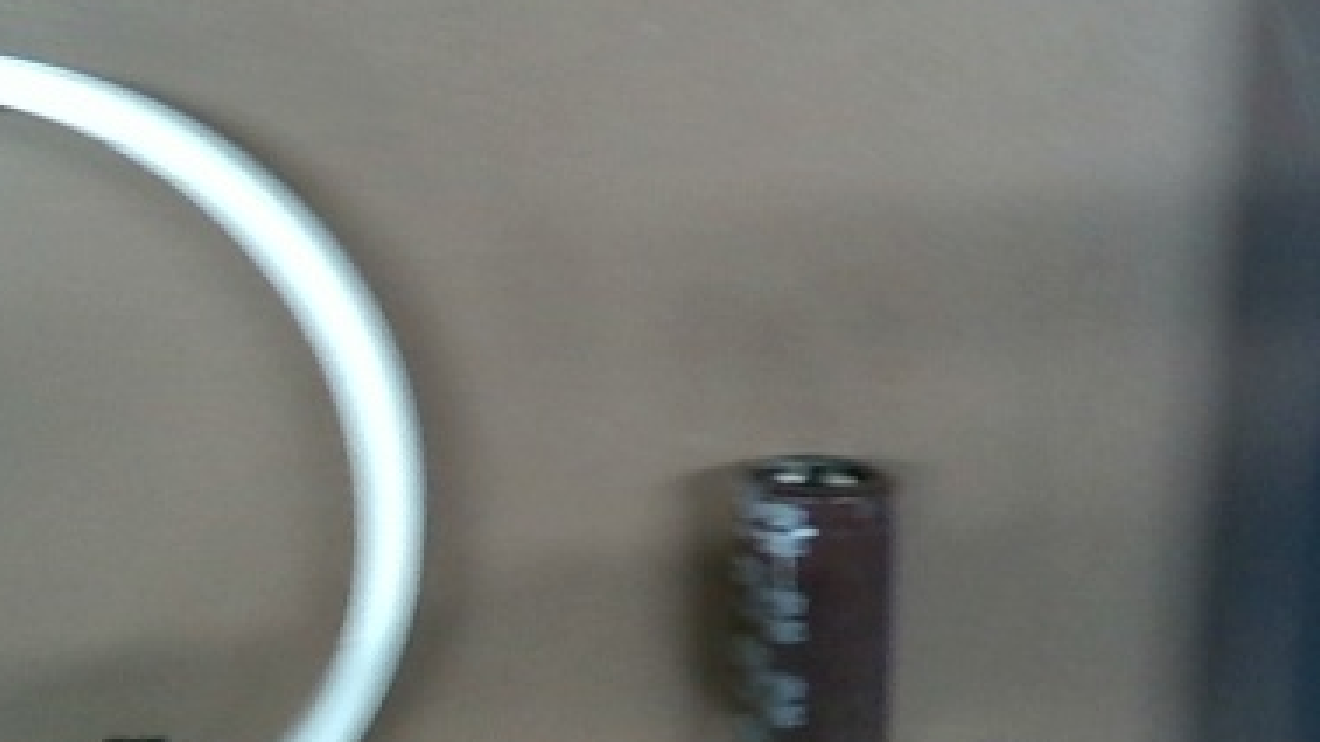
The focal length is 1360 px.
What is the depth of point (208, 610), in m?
0.262
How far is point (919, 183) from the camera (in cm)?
27.0
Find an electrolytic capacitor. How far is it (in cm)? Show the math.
Position in the image: (814, 631)
Opposite edges: (737, 631), (891, 631)
Apparent size = 891 - 737 = 154 px
Real size ≈ 2.9 cm
Distance from the camera = focal length · real size / apparent size = 1360 · 2.9 / 154 = 25.6 cm
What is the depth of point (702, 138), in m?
0.264
